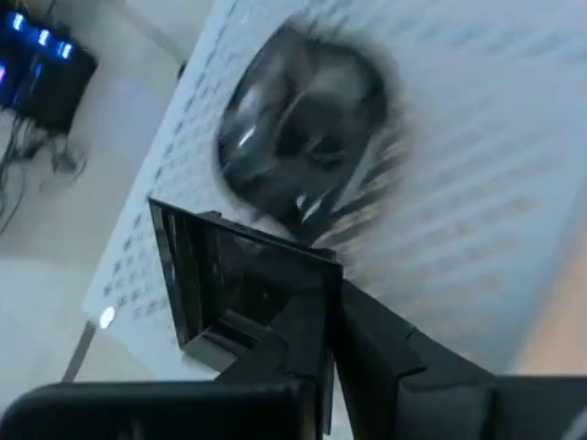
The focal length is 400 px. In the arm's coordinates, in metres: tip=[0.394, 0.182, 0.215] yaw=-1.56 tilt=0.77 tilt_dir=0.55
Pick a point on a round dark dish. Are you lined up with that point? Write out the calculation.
Round dark dish: at (301, 116)
Going straight down, the gripper lands at: (378, 309)
Gap right in the image ≈ -0.023 m
Gap up in the image ≈ 0.084 m
Image right, in the arm's axes = (cos(yaw), sin(yaw)) = (cos(-1.56), sin(-1.56)) = (0.011, -1.000)
Image up, in the arm's axes = (-sin(yaw), cos(yaw)) = (1.000, 0.011)
Move = gap right · image right + gap up · image up = -0.023 · (0.011, -1.000) + 0.084 · (1.000, 0.011) = (0.084, 0.024) m
New position = tip + move = (0.394, 0.182) + (0.084, 0.024) = (0.478, 0.206) m
Distance to move = √(0.084² + 0.024²) = 0.087 m
Lined up (within 0.02 m)? 0.087 ≥ 0.02, so no
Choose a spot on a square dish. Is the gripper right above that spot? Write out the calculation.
Square dish: at (247, 287)
Going straight down, the gripper lands at: (378, 309)
Gap right in the image ≈ -0.023 m
Gap up in the image ≈ 0.003 m
Image right, in the arm's axes = (cos(yaw), sin(yaw)) = (cos(-1.56), sin(-1.56)) = (0.011, -1.000)
Image up, in the arm's axes = (-sin(yaw), cos(yaw)) = (1.000, 0.011)
Move = gap right · image right + gap up · image up = -0.023 · (0.011, -1.000) + 0.003 · (1.000, 0.011) = (0.003, 0.023) m
New position = tip + move = (0.394, 0.182) + (0.003, 0.023) = (0.397, 0.205) m
Distance to move = √(0.003² + 0.023²) = 0.023 m
Lined up (within 0.02 m)? 0.023 ≥ 0.02, so no
